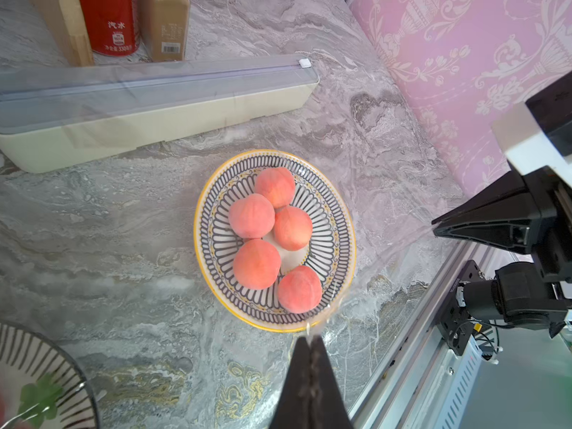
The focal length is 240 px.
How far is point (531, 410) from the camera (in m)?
0.465
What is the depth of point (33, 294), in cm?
19.3
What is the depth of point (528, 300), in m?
0.359
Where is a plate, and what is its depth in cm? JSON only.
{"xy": [328, 255], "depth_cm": 33.8}
